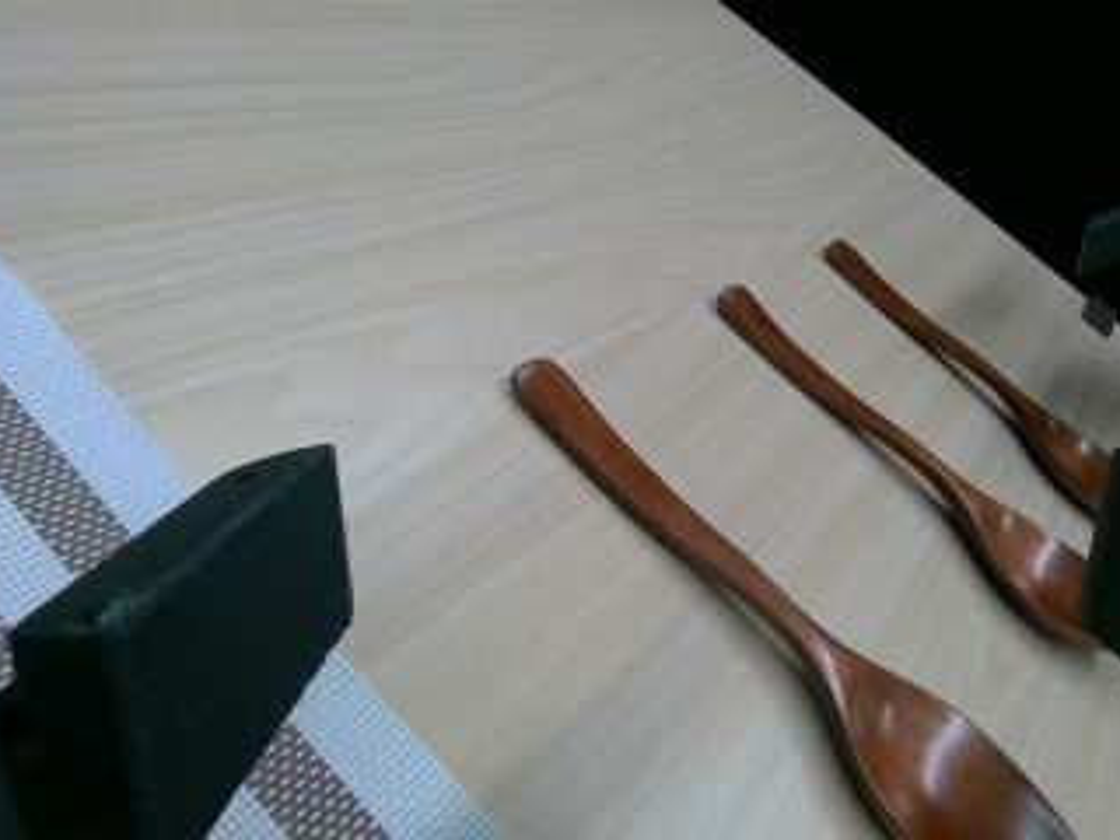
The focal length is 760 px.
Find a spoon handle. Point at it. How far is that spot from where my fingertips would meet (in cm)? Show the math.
Where the fingertips would meet: at (712, 470), depth ≈ 11.4 cm
Spoon handle: at (547, 393), depth ≈ 20.9 cm
Forward = object depth − fingertip depth = 20.9 − 11.4 = 9.5 cm
Right of the fingertips ≈ -3.7 cm
Down from the fingertips ≈ -1.5 cm
Distance = √(forward² + right² + down²) = √(9.5² + (-3.7)² + (-1.5)²) = 10.3 cm
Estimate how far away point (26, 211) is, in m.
0.180
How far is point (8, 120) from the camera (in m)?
0.195
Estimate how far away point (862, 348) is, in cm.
31.5
